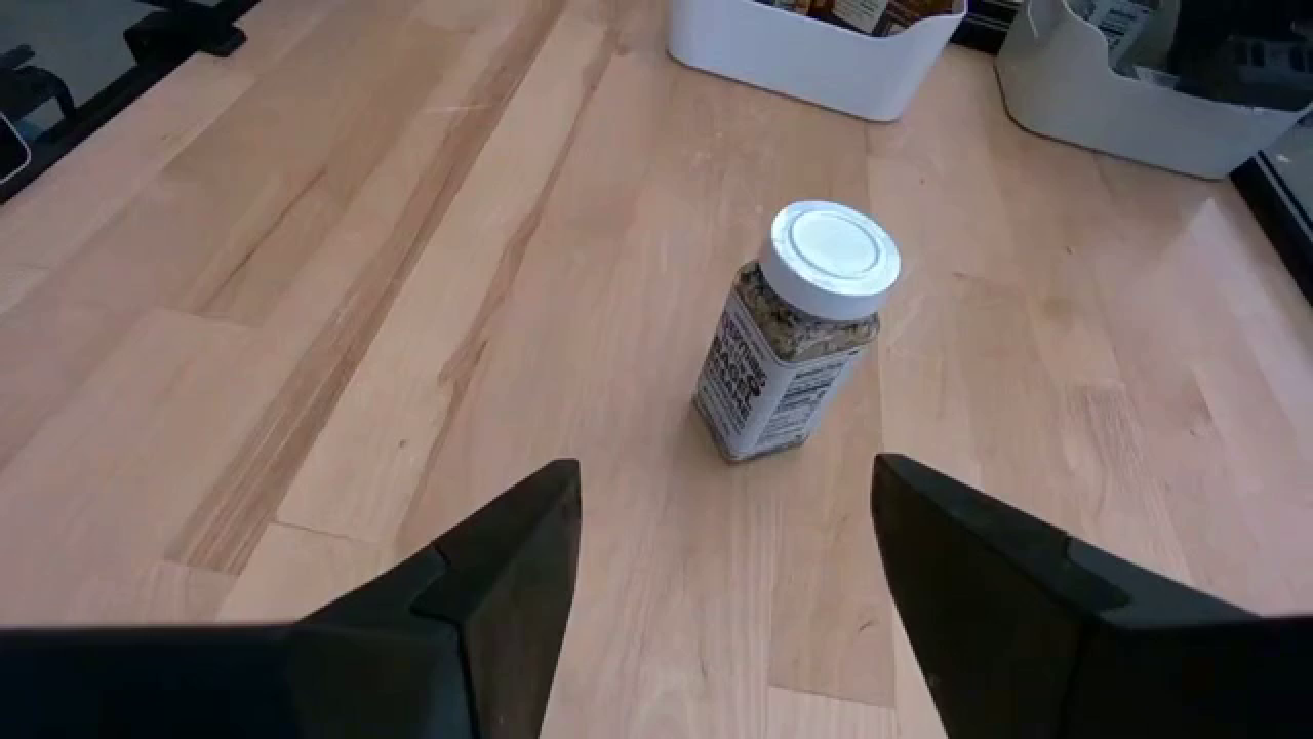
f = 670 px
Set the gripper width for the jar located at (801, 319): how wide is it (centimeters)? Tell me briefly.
About 5.1 centimetres, judging by the image.
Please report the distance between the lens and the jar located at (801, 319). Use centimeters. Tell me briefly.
22.0 centimetres, roughly.
